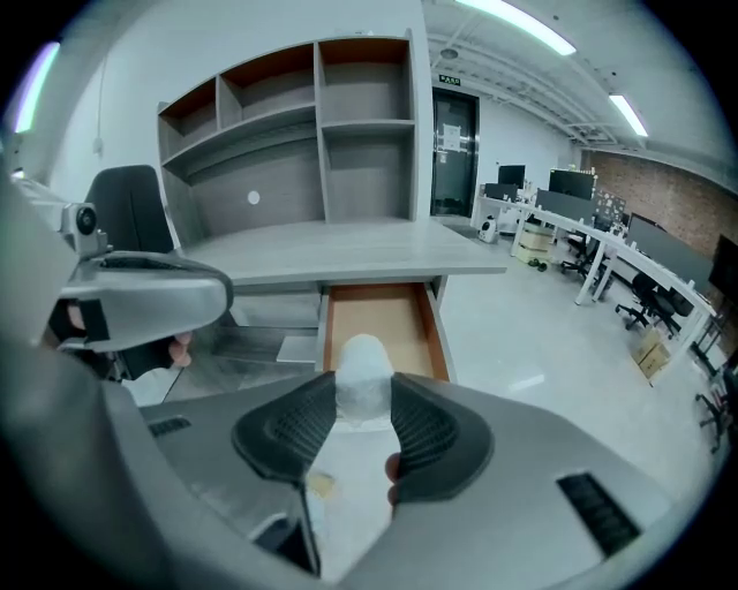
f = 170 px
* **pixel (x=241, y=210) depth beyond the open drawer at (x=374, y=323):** 23.2 cm
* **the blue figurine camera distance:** blue figurine not visible
